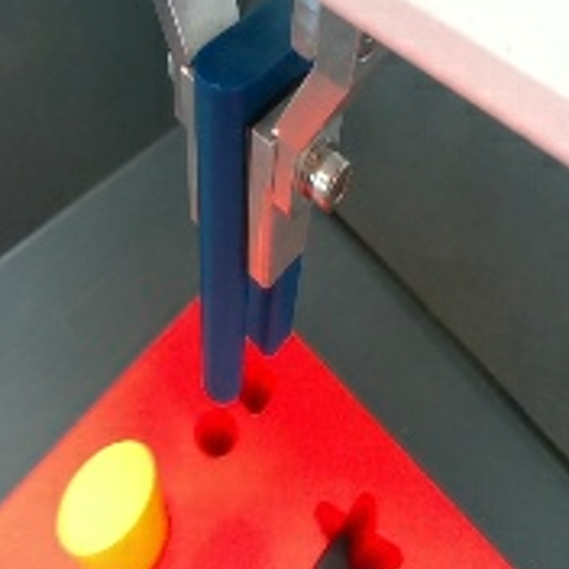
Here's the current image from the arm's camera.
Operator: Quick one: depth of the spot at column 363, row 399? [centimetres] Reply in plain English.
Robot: The spot at column 363, row 399 has a depth from the camera of 29.9 centimetres.
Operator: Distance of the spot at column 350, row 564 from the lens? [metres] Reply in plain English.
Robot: In camera coordinates, the spot at column 350, row 564 has a depth of 0.228 metres.
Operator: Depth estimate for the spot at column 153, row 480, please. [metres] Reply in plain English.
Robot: The camera is separated from the spot at column 153, row 480 by 0.165 metres.
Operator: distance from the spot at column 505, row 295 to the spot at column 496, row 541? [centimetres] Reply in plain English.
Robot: The segment joining the spot at column 505, row 295 and the spot at column 496, row 541 has a length of 10.2 centimetres.
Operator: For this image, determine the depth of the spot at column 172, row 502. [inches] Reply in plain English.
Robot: The spot at column 172, row 502 is at a depth of 8.2 inches.
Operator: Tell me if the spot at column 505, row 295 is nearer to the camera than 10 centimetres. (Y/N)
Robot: N
